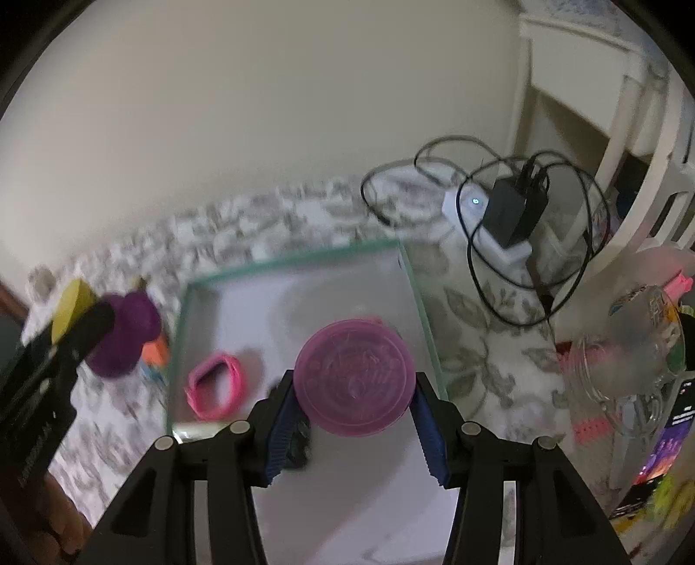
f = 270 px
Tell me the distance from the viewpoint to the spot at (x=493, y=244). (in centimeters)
Maybe 23.3 centimeters.

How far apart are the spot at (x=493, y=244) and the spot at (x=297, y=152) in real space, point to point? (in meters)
Straight line: 0.308 meters.

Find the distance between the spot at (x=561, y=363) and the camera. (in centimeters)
The depth is 19.5 centimeters.

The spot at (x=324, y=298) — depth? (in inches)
9.8 inches or so.

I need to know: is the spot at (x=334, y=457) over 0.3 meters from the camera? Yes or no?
no

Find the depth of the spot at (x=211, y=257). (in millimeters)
303 millimeters from the camera.

